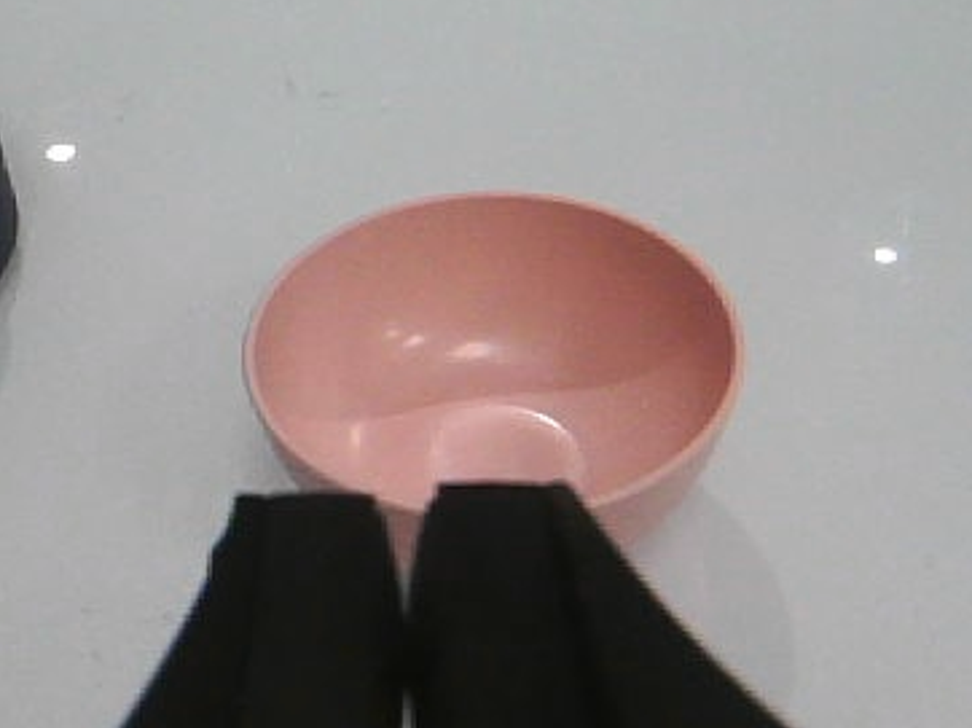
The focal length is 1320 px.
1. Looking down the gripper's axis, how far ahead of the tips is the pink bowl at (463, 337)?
10.9 in
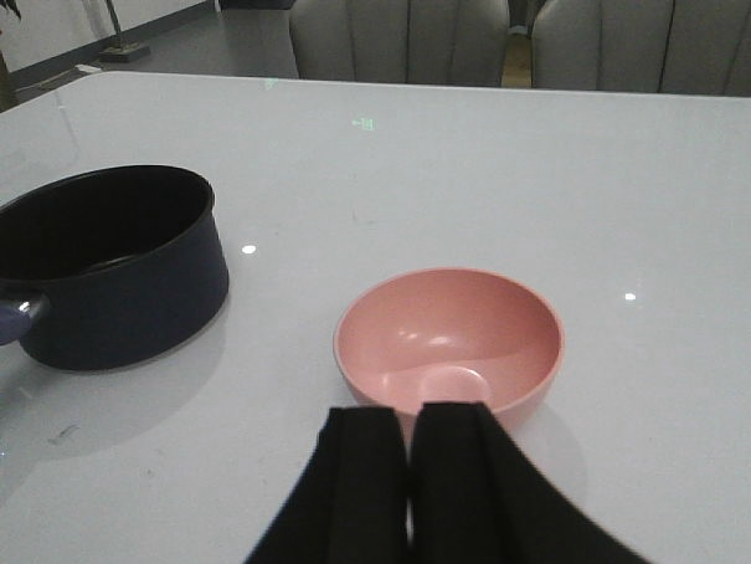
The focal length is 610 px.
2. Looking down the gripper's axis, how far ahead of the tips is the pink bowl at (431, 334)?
10.9 in
